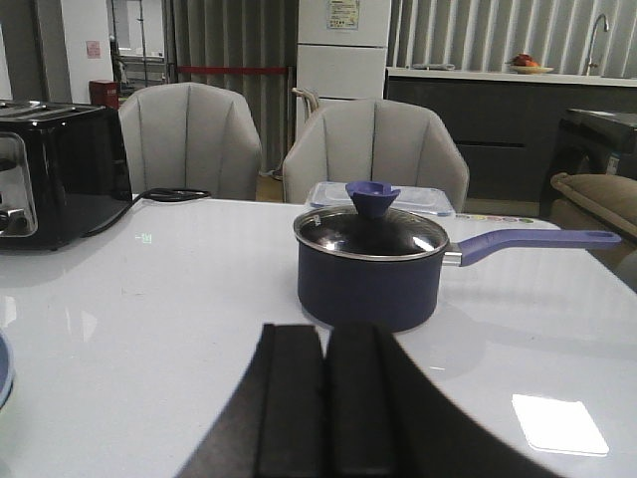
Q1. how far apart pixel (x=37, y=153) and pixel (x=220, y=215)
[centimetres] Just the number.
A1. 29.7

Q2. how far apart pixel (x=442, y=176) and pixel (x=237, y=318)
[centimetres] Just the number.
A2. 100.2

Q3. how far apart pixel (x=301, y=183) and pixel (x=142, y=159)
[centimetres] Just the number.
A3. 56.0

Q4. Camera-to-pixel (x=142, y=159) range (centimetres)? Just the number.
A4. 157.8

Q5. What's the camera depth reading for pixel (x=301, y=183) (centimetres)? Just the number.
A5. 137.2

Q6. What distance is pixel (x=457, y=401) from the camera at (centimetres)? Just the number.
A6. 41.8

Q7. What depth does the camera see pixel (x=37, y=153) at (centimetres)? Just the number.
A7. 63.6

